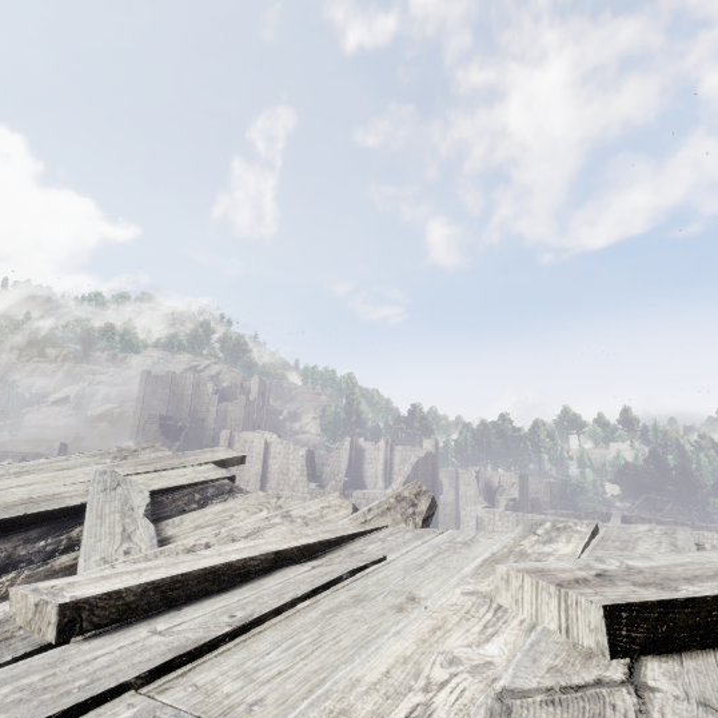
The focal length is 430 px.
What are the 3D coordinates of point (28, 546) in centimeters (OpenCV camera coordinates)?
(-281, 161, 353)

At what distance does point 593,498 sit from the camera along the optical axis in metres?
68.9

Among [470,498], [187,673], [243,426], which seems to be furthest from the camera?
[243,426]

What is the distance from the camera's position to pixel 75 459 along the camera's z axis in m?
5.43

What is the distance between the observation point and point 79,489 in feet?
14.6

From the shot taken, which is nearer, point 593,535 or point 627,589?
point 627,589

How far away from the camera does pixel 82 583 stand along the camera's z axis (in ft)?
7.20

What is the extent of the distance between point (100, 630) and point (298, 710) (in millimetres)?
1345

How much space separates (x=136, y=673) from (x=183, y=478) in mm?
3980

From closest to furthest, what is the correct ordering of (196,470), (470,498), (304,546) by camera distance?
(304,546), (196,470), (470,498)

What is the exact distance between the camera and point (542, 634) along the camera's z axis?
1439mm

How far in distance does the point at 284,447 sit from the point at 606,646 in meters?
41.9

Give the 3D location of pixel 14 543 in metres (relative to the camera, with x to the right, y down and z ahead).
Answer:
(-2.94, 1.59, 3.53)

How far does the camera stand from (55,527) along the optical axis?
12.7 ft

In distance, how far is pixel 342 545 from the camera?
143 inches

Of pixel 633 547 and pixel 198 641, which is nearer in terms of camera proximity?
pixel 198 641

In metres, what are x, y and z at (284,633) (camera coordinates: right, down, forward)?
(-0.34, 1.25, 1.96)

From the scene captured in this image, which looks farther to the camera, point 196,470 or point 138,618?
point 196,470

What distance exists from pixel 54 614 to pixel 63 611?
0.04 m

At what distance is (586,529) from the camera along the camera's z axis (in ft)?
11.6

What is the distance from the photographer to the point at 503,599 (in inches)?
68.5

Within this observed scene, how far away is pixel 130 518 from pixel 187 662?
270cm

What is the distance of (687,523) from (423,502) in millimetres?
41209
